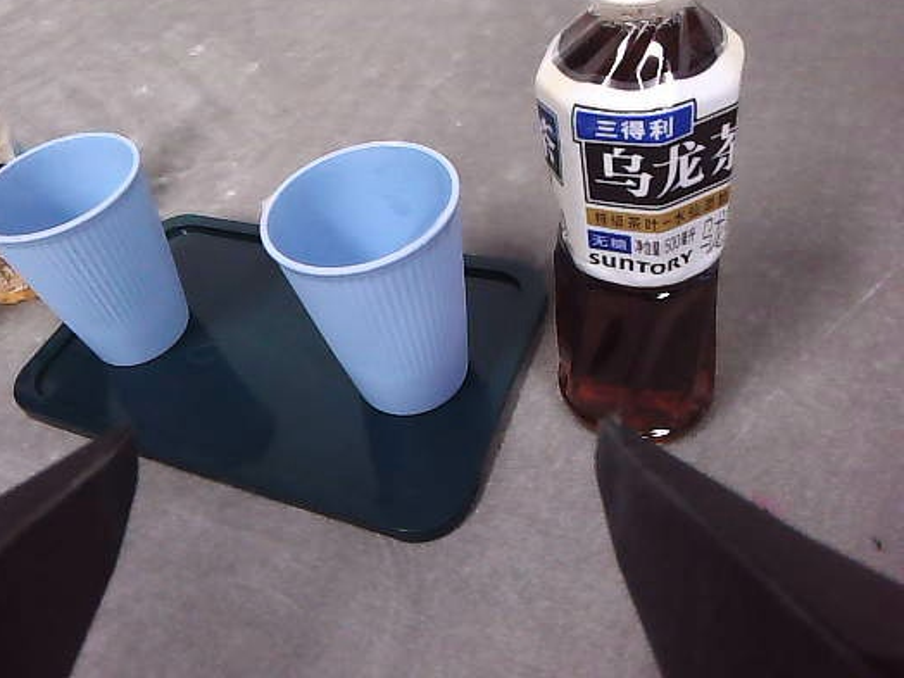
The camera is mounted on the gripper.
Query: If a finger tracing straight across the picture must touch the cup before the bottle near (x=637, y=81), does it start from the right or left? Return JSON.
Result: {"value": "left"}
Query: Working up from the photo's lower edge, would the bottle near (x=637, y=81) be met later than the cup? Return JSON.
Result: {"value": "yes"}
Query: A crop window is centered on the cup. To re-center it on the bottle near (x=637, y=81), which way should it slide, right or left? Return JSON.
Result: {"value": "right"}
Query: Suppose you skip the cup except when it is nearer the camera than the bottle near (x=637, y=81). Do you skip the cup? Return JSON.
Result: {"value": "yes"}
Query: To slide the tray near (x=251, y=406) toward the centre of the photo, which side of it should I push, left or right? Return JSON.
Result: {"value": "left"}
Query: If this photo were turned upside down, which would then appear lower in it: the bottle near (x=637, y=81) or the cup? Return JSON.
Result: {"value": "the bottle"}
